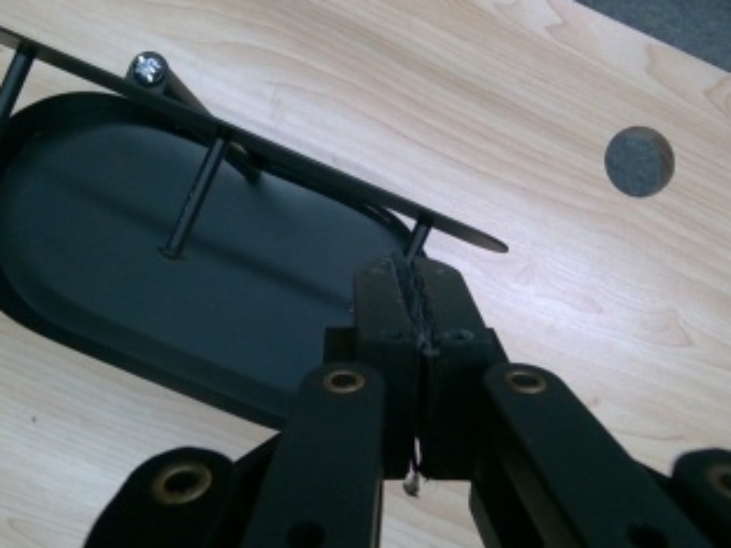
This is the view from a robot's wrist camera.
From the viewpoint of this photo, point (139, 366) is 32.8 cm away.
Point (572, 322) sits 34.6 cm from the camera.
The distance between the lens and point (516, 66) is 35.0 cm.
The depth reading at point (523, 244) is 34.6 cm.
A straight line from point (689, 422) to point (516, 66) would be 27.2 cm long.
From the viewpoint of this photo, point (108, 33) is 33.7 cm away.
